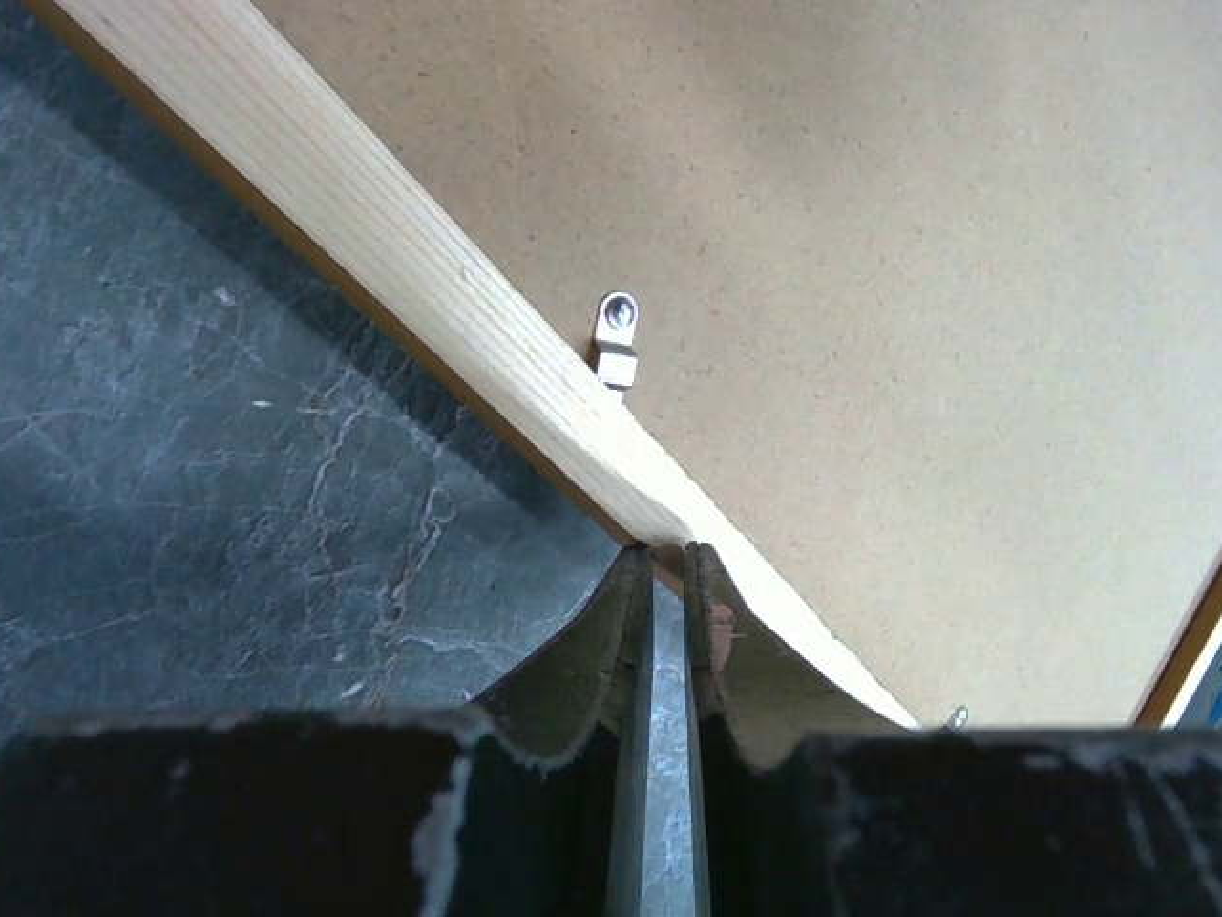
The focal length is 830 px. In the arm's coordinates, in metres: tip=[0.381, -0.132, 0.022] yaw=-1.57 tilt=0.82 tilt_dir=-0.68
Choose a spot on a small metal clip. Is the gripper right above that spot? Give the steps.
Small metal clip: pixel (613, 354)
Spot straight below the gripper: (644, 552)
Offset right in the picture ≈ -0.007 m
Offset up in the picture ≈ 0.038 m
Picture right, in the arm's axes = (cos(yaw), sin(yaw)) = (cos(-1.57), sin(-1.57)) = (0.001, -1.000)
Picture up, in the arm's axes = (-sin(yaw), cos(yaw)) = (1.000, 0.001)
Move = offset right × picture right + offset up × picture up = -0.007 × (0.001, -1.000) + 0.038 × (1.000, 0.001) = (0.038, 0.007) m
Target = tip + move = (0.381, -0.132) + (0.038, 0.007) = (0.419, -0.125) m
Distance to move = √(0.038² + 0.007²) = 0.039 m
Lined up (within 0.02 m)? 0.039 ≥ 0.02, so no
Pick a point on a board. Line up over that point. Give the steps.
Board: pixel (980, 228)
Spot straight below the gripper: (644, 552)
Offset right in the picture ≈ 0.095 m
Offset up in the picture ≈ 0.058 m
Picture right, in the arm's axes = (cos(yaw), sin(yaw)) = (cos(-1.57), sin(-1.57)) = (0.001, -1.000)
Picture up, in the arm's axes = (-sin(yaw), cos(yaw)) = (1.000, 0.001)
Move = offset right × picture right + offset up × picture up = 0.095 × (0.001, -1.000) + 0.058 × (1.000, 0.001) = (0.058, -0.095) m
Target = tip + move = (0.381, -0.132) + (0.058, -0.095) = (0.439, -0.227) m
Distance to move = √(0.058² + (-0.095)²) = 0.111 m
Lined up to begin with (within 0.02 m)? 0.111 ≥ 0.02, so no
